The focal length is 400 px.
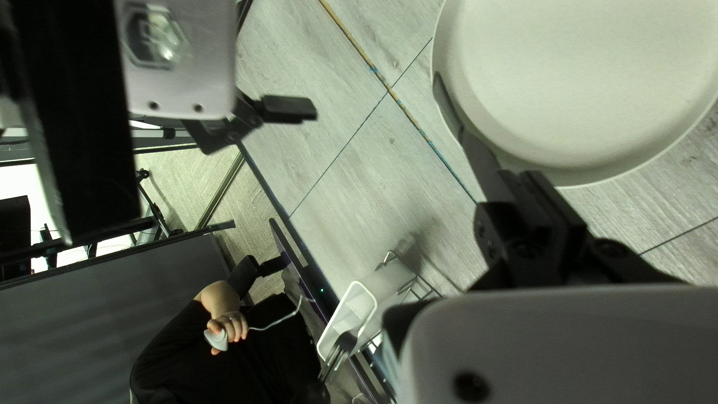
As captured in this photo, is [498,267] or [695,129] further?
[695,129]

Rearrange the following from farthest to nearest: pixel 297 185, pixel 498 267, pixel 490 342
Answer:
1. pixel 297 185
2. pixel 498 267
3. pixel 490 342

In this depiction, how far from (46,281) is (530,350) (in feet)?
7.969

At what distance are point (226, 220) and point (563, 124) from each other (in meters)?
2.391

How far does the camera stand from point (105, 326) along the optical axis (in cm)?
199.0

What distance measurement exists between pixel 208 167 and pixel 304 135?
2102 mm

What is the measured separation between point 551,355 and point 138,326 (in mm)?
2382

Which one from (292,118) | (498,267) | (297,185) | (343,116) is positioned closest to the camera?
(498,267)

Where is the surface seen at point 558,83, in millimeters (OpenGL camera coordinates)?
(194, 111, -386)

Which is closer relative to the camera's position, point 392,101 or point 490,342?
point 490,342

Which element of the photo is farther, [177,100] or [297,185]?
[297,185]

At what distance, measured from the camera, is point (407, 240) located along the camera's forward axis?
1.803 feet

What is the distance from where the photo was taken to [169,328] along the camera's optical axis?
1.062 meters

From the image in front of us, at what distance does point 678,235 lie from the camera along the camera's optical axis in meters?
0.353

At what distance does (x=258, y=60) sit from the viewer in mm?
674

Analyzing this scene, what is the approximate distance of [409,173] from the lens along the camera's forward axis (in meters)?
0.524

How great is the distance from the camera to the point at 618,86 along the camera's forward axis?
354 mm

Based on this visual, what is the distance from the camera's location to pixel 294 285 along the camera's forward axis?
48.32 inches

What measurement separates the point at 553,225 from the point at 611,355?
0.061m

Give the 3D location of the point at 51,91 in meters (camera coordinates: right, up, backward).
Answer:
(-0.122, 0.044, -0.164)

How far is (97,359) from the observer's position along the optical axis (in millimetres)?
1909

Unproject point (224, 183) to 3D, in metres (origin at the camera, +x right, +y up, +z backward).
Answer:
(-0.786, 0.102, -2.472)

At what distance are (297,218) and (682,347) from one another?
0.642m
